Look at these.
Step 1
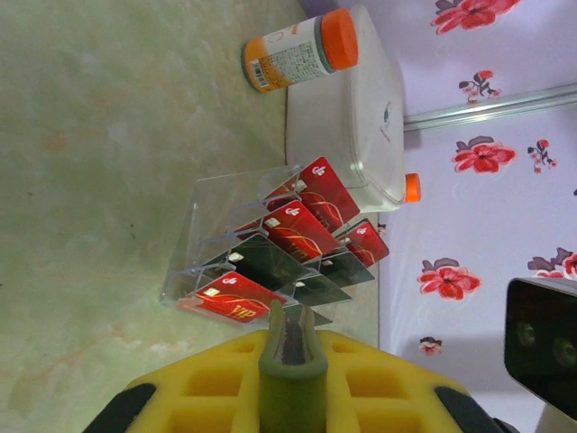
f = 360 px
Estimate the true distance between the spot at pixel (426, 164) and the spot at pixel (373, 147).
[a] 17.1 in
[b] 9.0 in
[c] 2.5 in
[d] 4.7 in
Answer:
[a]
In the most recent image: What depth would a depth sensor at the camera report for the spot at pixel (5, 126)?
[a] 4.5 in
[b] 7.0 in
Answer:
[b]
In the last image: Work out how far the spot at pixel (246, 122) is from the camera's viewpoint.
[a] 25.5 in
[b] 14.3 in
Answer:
[b]
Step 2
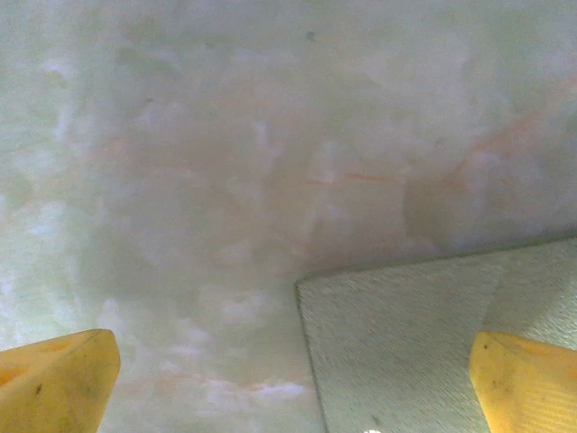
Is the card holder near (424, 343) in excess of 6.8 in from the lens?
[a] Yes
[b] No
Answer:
[b]
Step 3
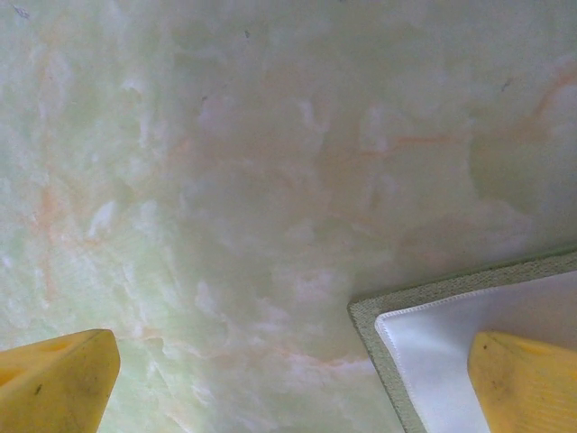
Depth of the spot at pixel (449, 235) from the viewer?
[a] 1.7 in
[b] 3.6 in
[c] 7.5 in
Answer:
[b]
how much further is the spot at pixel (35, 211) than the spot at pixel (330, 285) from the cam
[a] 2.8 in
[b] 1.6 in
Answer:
[a]
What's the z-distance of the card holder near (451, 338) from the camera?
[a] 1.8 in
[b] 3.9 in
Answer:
[b]
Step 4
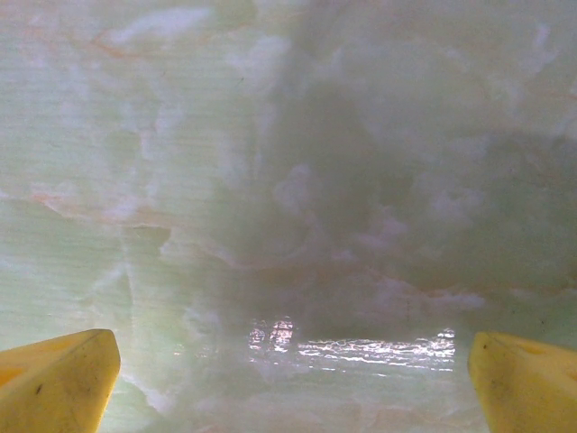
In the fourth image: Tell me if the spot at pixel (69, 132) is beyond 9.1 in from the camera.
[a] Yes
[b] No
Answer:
[b]
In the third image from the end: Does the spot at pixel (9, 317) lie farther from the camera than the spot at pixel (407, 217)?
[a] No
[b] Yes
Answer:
[b]
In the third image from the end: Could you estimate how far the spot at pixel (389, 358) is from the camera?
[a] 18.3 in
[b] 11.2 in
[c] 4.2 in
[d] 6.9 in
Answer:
[c]
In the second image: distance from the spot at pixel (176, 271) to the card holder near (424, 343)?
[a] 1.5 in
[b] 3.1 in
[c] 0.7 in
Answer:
[b]
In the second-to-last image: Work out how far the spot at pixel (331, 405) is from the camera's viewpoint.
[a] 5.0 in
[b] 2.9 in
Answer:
[a]
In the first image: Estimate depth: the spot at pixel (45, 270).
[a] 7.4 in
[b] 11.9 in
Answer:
[a]
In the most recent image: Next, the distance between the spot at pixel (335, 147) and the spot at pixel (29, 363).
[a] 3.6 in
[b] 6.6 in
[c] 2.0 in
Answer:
[a]
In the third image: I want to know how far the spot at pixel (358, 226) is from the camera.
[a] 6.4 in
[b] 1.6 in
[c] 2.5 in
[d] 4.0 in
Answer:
[d]
